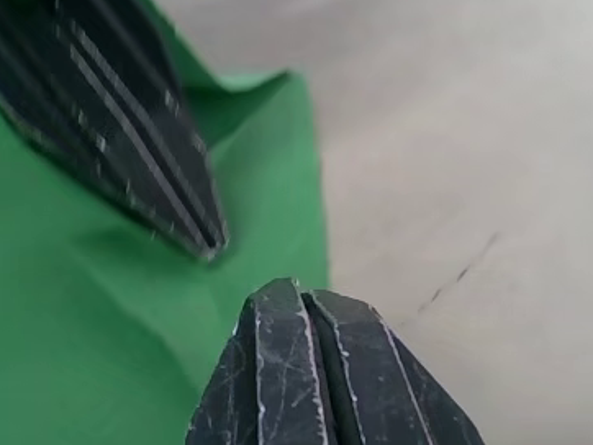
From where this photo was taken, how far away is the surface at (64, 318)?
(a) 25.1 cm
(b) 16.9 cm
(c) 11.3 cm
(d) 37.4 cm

(c)

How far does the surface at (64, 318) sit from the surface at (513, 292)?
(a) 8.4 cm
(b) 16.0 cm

(a)

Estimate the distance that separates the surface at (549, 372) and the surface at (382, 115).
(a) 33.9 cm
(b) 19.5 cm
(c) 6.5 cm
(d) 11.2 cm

(c)

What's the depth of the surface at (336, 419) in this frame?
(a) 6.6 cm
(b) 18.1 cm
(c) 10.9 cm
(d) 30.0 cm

(a)

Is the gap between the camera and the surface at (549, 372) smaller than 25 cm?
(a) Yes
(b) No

(a)

